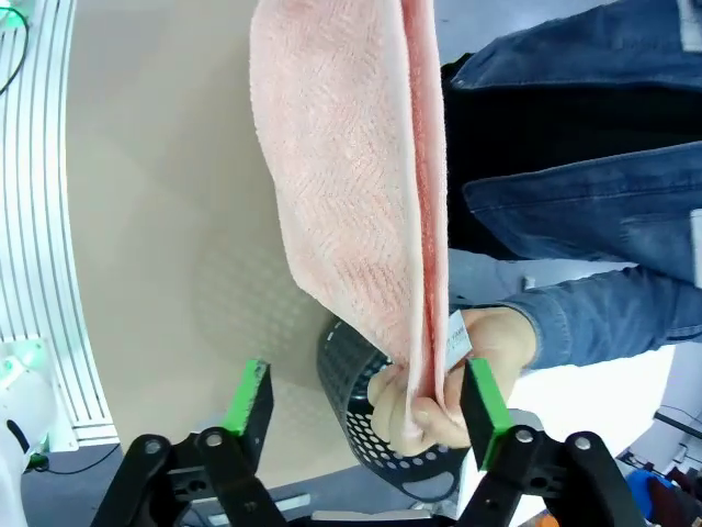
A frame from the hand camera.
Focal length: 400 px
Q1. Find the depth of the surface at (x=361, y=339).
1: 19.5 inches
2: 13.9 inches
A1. 1: 19.5 inches

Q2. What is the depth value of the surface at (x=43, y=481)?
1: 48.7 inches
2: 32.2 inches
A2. 1: 48.7 inches

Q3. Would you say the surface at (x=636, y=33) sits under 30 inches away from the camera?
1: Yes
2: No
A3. 1: Yes

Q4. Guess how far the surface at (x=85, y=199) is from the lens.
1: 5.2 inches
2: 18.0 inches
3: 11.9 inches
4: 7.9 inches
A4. 2: 18.0 inches

